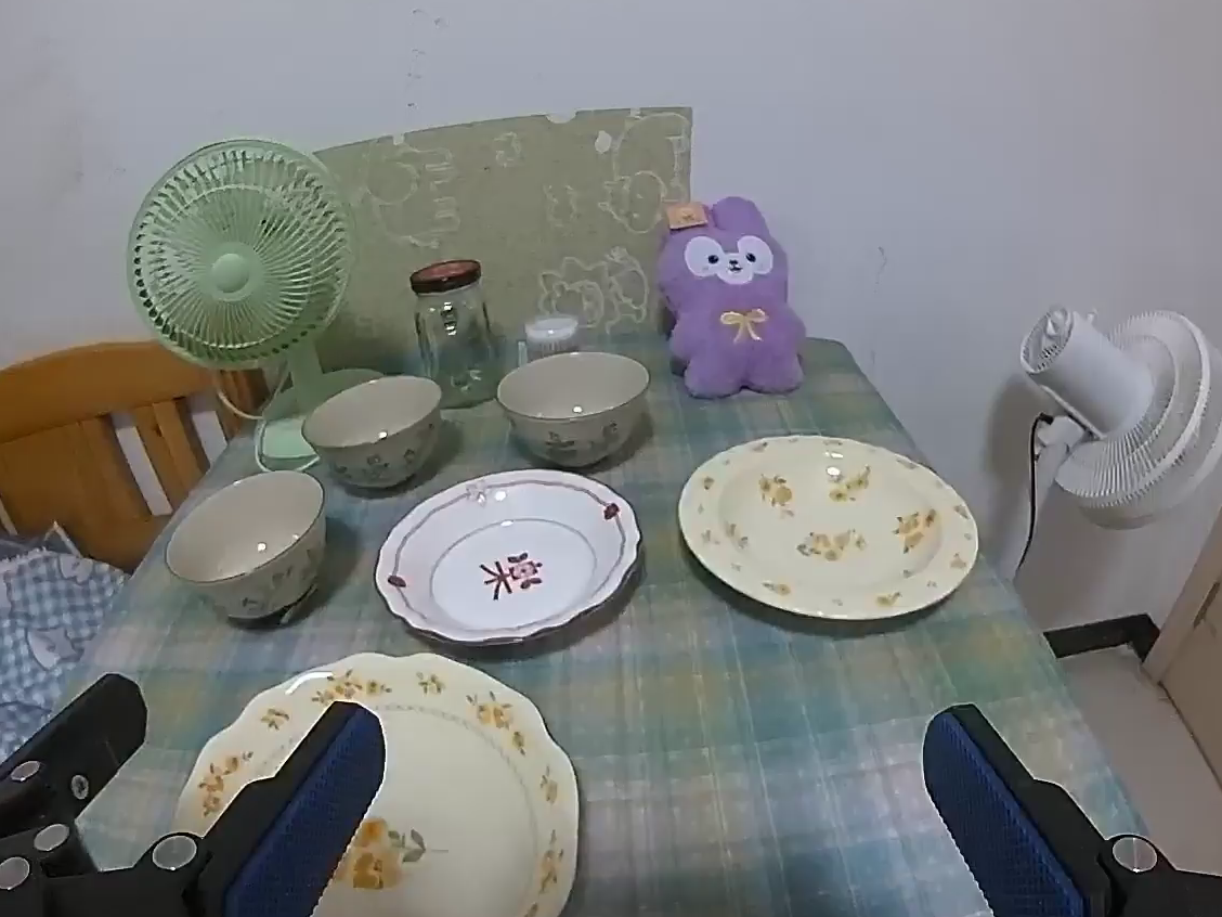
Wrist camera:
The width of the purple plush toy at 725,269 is 12.1 centimetres.
